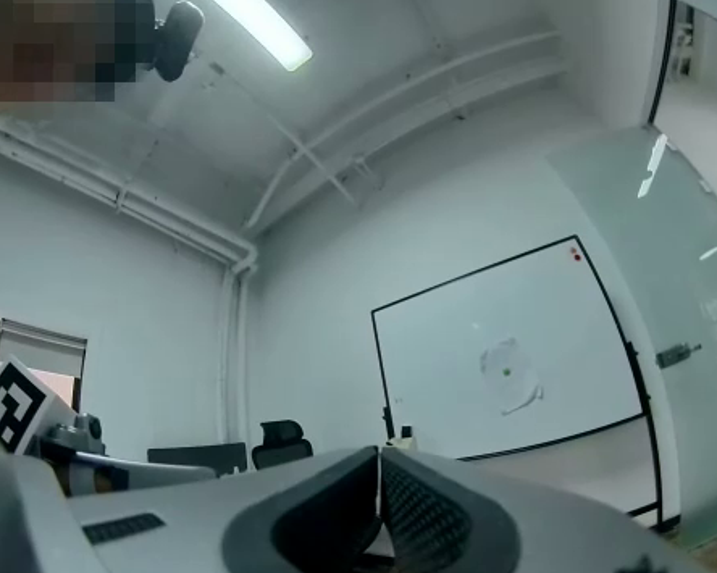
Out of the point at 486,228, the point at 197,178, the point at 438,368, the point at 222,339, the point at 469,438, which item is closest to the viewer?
the point at 469,438

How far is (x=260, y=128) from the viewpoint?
2285mm

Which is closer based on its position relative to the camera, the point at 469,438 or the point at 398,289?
the point at 469,438

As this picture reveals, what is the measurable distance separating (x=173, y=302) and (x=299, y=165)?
1870mm

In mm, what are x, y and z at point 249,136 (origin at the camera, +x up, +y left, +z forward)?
(1588, 1143, 2344)

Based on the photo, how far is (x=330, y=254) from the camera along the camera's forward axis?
2.389 metres

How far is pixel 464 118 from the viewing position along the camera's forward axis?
2204mm

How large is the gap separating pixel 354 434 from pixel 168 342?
5.589 ft

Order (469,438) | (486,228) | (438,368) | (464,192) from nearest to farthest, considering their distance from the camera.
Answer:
(469,438)
(438,368)
(486,228)
(464,192)

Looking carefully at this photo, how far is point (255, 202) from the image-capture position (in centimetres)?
298.8

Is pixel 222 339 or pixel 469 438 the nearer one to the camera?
pixel 469 438

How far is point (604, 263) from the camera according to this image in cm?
92.6

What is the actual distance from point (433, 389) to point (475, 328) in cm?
36.8

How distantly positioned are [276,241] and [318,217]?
683 millimetres

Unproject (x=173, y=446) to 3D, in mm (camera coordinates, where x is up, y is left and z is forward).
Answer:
(-1135, 1440, 1380)

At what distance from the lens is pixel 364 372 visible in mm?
1700

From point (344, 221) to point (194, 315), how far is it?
1685 mm

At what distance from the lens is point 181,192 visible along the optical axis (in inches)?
91.25

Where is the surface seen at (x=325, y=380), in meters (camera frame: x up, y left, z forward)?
(-0.744, 0.276, 1.859)

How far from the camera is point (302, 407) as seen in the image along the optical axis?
188.4cm

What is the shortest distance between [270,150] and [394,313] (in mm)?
2305

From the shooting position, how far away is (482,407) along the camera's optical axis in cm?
92.9

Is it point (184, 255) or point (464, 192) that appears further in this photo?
point (184, 255)
